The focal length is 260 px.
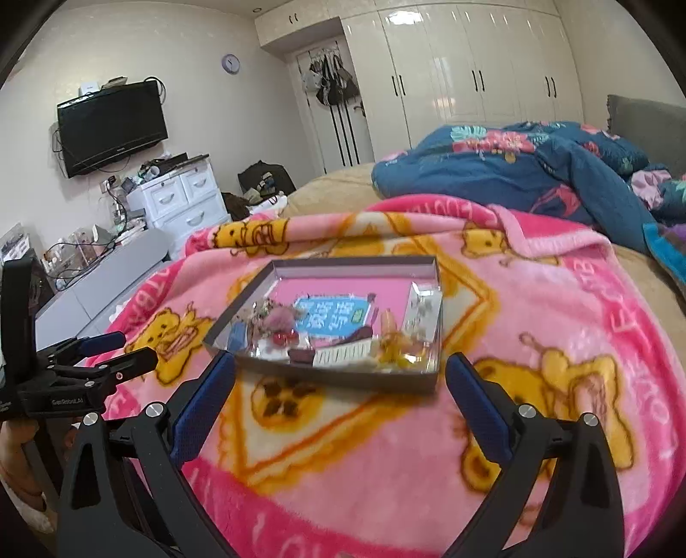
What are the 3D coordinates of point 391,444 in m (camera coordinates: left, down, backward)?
(-0.046, 0.148, -0.205)

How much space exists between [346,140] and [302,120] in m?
0.687

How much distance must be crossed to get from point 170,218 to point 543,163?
65.60 inches

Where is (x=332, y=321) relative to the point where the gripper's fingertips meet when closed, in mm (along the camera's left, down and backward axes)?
(13, 18, -237)

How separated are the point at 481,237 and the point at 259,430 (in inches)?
19.28

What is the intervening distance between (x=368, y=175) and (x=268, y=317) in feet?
3.814

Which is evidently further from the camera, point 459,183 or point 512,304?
point 459,183

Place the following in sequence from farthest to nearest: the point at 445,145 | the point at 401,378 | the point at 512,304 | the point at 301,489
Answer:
the point at 445,145
the point at 512,304
the point at 401,378
the point at 301,489

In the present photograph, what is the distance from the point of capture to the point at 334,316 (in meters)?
0.375

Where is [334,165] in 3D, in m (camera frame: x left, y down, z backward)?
(0.089, -1.585, -3.342)

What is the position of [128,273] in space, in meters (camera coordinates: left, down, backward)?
(1.031, -0.043, -0.971)

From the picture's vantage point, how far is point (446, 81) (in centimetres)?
181.5

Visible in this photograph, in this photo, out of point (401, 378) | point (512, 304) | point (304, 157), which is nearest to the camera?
point (401, 378)

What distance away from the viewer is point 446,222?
512 mm

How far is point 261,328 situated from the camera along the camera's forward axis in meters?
0.348

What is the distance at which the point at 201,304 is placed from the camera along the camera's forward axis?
1.565 feet

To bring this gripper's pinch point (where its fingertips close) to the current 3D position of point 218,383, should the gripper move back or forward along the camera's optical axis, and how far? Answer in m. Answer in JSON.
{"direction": "back", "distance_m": 0.036}

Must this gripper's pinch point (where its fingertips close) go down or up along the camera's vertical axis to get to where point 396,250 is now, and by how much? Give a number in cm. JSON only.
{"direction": "up", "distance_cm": 10.0}

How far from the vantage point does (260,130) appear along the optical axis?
2325mm

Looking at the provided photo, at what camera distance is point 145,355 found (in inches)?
5.93

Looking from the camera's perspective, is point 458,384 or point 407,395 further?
point 407,395

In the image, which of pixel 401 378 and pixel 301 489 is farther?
pixel 401 378

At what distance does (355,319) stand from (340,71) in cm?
335.4

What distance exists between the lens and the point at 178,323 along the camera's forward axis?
17.64 inches

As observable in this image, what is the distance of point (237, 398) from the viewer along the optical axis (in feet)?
0.912

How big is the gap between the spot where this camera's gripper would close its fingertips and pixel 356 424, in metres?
0.146

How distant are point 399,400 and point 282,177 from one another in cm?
233.1
